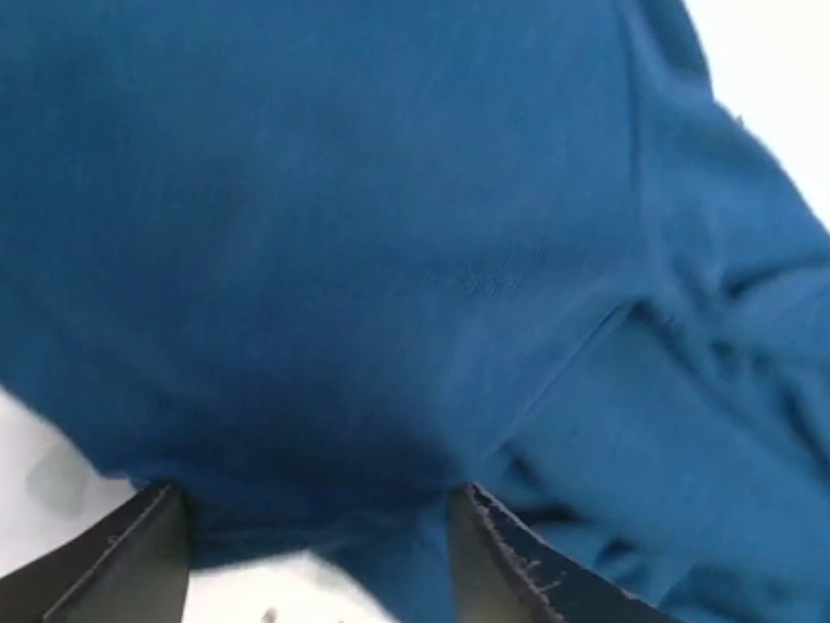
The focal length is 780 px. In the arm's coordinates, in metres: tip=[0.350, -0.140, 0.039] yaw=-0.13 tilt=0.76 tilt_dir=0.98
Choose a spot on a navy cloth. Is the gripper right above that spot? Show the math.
Navy cloth: pixel (351, 202)
Going straight down, the gripper lands at: (299, 479)
Offset right in the image ≈ 0.008 m
Offset up in the image ≈ 0.055 m
Image right, in the arm's axes = (cos(yaw), sin(yaw)) = (cos(-0.13), sin(-0.13)) = (0.992, -0.130)
Image up, in the arm's axes = (-sin(yaw), cos(yaw)) = (0.130, 0.992)
Move = offset right × image right + offset up × image up = 0.008 × (0.992, -0.130) + 0.055 × (0.130, 0.992) = (0.015, 0.054) m
Target = tip + move = (0.350, -0.140) + (0.015, 0.054) = (0.365, -0.086) m
Distance to move = √(0.015² + 0.054²) = 0.056 m
Lined up (within 0.02 m)? 0.056 ≥ 0.02, so no
